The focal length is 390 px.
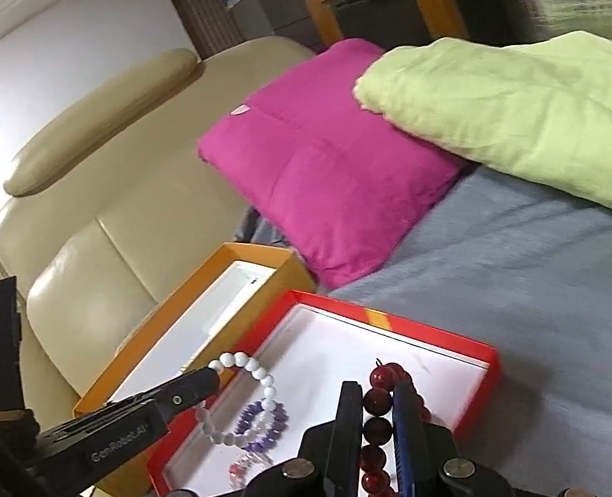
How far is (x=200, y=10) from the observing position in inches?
150.20

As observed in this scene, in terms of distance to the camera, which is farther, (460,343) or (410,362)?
(410,362)

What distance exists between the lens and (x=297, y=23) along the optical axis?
3.823 metres

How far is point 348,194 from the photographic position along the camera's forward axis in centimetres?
47.3

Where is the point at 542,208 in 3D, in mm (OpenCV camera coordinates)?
(261, -51, 377)

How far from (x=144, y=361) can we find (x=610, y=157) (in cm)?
59.8

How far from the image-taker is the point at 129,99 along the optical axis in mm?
730

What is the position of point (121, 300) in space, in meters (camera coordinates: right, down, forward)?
(-0.308, 0.076, 0.592)

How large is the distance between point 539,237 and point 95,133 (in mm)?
800

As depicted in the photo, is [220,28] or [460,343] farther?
[220,28]

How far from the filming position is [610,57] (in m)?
0.406

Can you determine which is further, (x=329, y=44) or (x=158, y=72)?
(x=329, y=44)

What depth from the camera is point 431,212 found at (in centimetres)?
47.1

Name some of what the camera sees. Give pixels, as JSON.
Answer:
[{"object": "dark red bead bracelet", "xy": [376, 436]}]

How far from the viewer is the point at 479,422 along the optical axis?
0.774 feet

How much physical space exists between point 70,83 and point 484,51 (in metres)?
4.064

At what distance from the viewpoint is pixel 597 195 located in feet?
1.000

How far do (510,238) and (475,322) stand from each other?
0.374 feet
